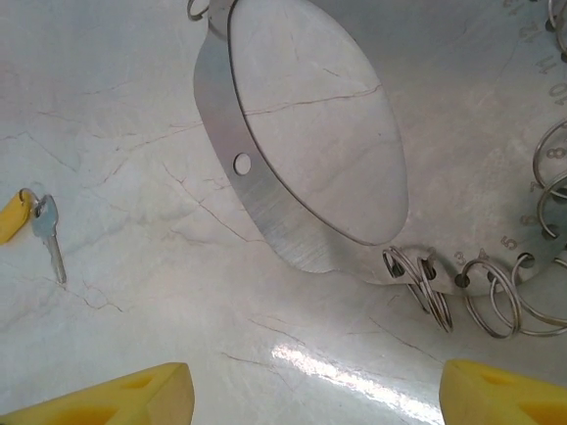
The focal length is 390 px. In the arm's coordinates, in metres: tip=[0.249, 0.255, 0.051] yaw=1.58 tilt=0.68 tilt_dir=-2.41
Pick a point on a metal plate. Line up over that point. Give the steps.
Metal plate: at (477, 82)
Going straight down, the gripper lands at: (372, 343)
Gap right in the picture ≈ 0.036 m
Gap up in the picture ≈ 0.081 m
Picture right, in the arm's axes = (cos(yaw), sin(yaw)) = (cos(1.58), sin(1.58)) = (-0.009, 1.000)
Picture up, in the arm's axes = (-sin(yaw), cos(yaw)) = (-1.000, -0.009)
Move = gap right × picture right + gap up × picture up = 0.036 × (-0.009, 1.000) + 0.081 × (-1.000, -0.009) = (-0.081, 0.035) m
Goal = tip + move = (0.249, 0.255) + (-0.081, 0.035) = (0.168, 0.290) m
Distance to move = √((-0.081)² + 0.035²) = 0.088 m
Lined up to begin with (within 0.02 m)? 0.088 ≥ 0.02, so no
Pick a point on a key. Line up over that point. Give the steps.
Key: at (44, 214)
Going straight down, the gripper lands at: (372, 343)
Gap right in the picture ≈ -0.202 m
Gap up in the picture ≈ 0.054 m
Picture right, in the arm's axes = (cos(yaw), sin(yaw)) = (cos(1.58), sin(1.58)) = (-0.009, 1.000)
Picture up, in the arm's axes = (-sin(yaw), cos(yaw)) = (-1.000, -0.009)
Move = gap right × picture right + gap up × picture up = -0.202 × (-0.009, 1.000) + 0.054 × (-1.000, -0.009) = (-0.052, -0.202) m
Goal = tip + move = (0.249, 0.255) + (-0.052, -0.202) = (0.197, 0.053) m
Distance to move = √((-0.052)² + (-0.202)²) = 0.209 m
Lined up to begin with (within 0.02 m)? 0.209 ≥ 0.02, so no
